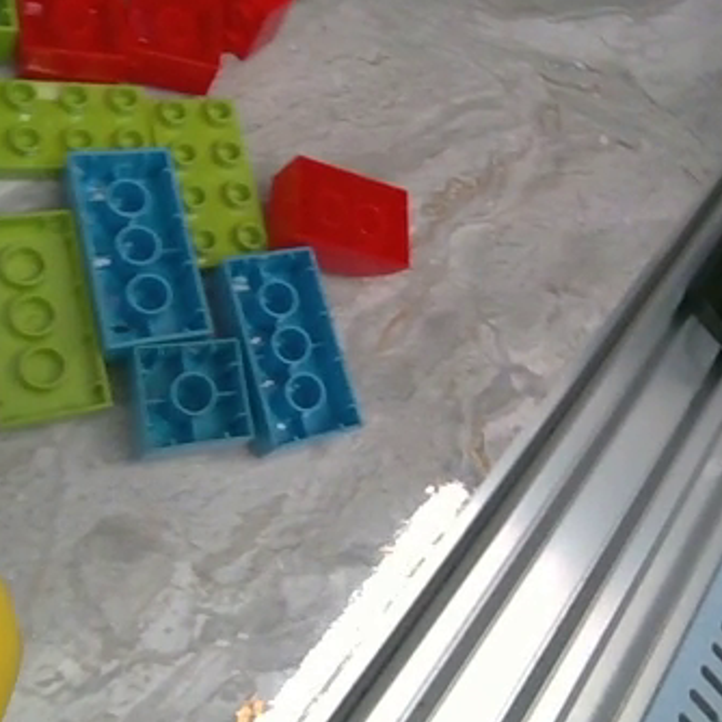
<question>Would a rule saying the gripper must be to the right of the lime brick seen at (35, 325), in the camera's view, be satisfied?</question>
<answer>yes</answer>
<question>To place a caption next to the lime brick seen at (35, 325) outside the gap between the lime brick seen at (35, 325) and the gripper, should it sit to the right or left of the lime brick seen at (35, 325)?</question>
<answer>left</answer>
